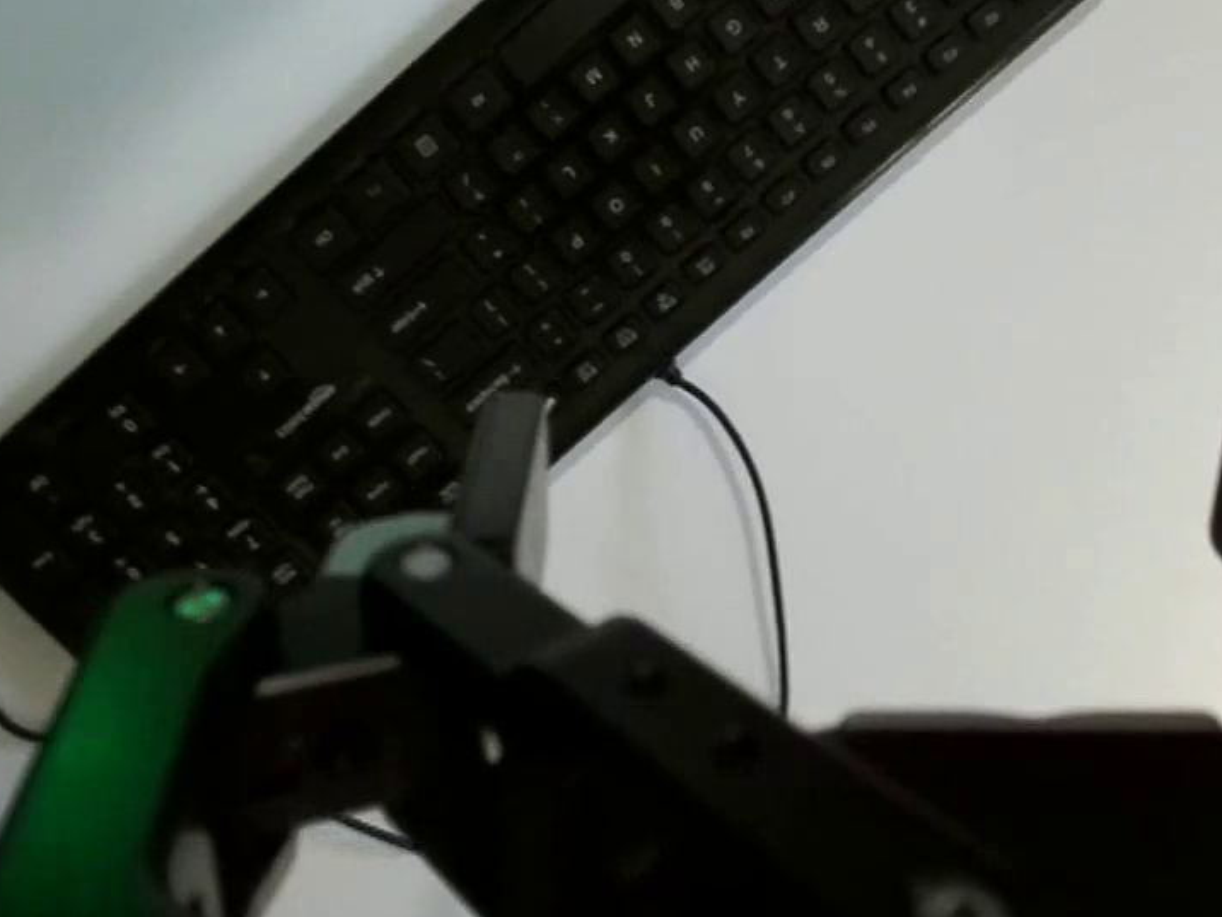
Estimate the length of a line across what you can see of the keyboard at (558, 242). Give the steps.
Actual size ~ 13.8 cm
Endpoints: (406, 68), (666, 365)
Size in pixels = sqrt((666 - 406)**2 + (365 - 68)**2) = 395 px
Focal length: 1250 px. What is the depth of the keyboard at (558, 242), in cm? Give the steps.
Distance from the camera = focal length * actual size / size in pixels = 1250 * 13.8 / 395 = 43.7 cm
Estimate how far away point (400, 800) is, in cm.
11.7
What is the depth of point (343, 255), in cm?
43.5
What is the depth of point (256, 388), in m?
0.438
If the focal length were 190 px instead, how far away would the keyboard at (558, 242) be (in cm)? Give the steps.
Distance from the camera = focal length * actual size / size in pixels = 190 * 13.8 / 395 = 6.6 cm
